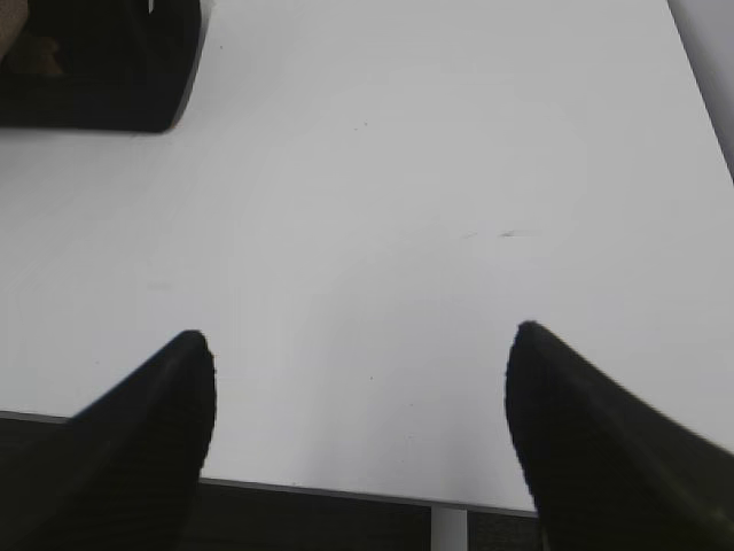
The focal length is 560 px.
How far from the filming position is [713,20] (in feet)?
1.68

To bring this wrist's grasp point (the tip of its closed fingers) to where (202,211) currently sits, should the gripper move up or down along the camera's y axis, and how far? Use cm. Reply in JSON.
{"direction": "up", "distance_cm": 5.7}

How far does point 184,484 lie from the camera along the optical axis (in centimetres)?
10.2

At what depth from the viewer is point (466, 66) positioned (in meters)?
0.50

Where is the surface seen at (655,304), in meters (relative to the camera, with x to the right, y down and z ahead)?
(0.186, 0.032, 0.370)

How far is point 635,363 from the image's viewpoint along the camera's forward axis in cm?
34.8

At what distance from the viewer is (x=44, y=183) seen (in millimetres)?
421

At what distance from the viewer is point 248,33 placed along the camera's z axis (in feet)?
1.70

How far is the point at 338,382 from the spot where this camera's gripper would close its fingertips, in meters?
0.22

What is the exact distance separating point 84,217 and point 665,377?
1.313ft

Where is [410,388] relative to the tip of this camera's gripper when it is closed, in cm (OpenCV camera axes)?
(2.5, 5.4, 21.6)

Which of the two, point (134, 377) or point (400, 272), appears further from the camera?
point (400, 272)

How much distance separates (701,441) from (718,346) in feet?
1.07

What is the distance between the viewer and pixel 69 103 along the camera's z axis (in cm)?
43.4

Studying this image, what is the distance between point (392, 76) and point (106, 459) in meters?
0.46

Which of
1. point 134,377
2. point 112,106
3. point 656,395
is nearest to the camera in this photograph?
point 134,377

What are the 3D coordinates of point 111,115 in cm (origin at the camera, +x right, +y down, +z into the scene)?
(-20.0, -10.9, 44.0)

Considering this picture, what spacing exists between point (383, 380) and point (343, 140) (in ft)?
0.66

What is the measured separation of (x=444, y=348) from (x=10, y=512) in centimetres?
30.4

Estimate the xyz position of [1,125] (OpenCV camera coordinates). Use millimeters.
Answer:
(-292, -103, 450)

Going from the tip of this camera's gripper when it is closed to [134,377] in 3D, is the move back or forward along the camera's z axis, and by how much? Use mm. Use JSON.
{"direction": "back", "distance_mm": 25}

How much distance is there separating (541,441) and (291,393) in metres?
0.25

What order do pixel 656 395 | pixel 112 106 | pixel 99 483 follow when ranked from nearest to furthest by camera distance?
pixel 99 483 < pixel 656 395 < pixel 112 106

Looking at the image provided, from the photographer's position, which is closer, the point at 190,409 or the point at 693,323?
the point at 190,409

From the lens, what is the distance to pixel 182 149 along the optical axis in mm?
441

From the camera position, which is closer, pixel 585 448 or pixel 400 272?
pixel 585 448

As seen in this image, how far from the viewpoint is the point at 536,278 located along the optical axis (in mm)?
380
